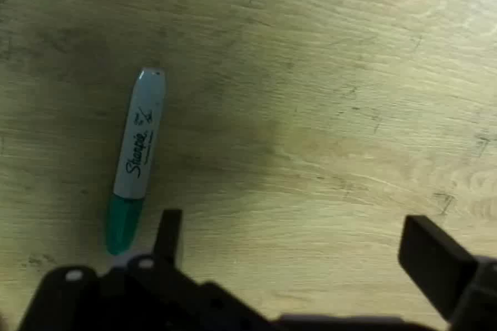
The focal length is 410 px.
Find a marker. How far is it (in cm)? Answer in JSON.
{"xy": [148, 90], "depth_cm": 24.6}
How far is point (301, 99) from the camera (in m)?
0.289
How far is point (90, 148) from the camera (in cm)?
26.4
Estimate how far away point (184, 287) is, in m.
0.099
